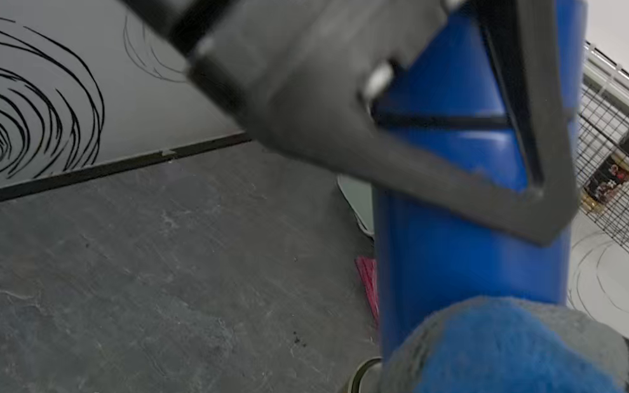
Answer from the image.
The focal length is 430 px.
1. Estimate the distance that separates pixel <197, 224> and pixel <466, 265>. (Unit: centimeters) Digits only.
60.9
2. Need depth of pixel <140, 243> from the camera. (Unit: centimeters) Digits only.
63.1
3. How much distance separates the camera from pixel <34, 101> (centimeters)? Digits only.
64.7
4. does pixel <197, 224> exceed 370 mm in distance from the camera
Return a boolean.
true
